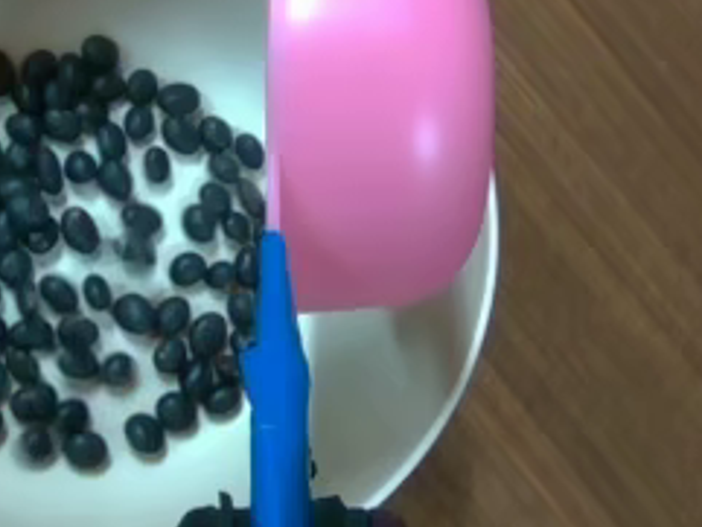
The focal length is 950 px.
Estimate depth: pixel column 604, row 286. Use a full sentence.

In this image, the depth of pixel column 604, row 286 is roughly 350 millimetres.

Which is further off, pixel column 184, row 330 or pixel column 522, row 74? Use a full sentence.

Seen from the camera, of pixel column 184, row 330 and pixel column 522, row 74 the further one is pixel column 522, row 74.

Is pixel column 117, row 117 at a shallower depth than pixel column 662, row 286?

yes

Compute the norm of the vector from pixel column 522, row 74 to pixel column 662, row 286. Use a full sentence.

The vector from pixel column 522, row 74 to pixel column 662, row 286 has a length of 96 millimetres.

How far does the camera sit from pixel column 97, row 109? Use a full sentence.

The distance between the lens and pixel column 97, row 109 is 251 millimetres.

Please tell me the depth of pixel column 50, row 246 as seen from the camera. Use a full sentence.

The distance from the camera to pixel column 50, row 246 comes out to 239 millimetres.

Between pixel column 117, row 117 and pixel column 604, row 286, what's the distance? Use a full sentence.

The real-world distance between pixel column 117, row 117 and pixel column 604, row 286 is approximately 189 millimetres.

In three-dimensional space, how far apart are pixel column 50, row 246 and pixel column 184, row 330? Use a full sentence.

The 3D distance between pixel column 50, row 246 and pixel column 184, row 330 comes to 41 millimetres.

